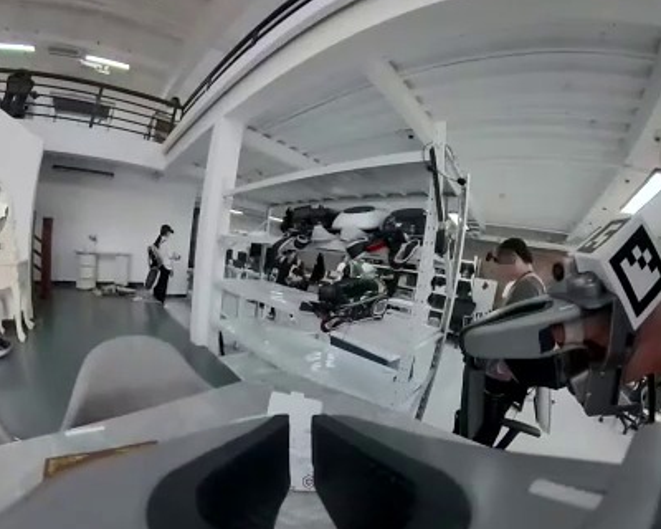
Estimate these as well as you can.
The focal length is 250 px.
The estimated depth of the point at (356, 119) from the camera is 9 feet.
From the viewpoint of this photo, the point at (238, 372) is 7 feet away.
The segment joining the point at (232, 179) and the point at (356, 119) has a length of 5 feet.
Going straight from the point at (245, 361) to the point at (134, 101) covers 18 feet.
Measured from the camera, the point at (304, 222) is 5 feet away.
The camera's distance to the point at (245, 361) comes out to 8 feet.
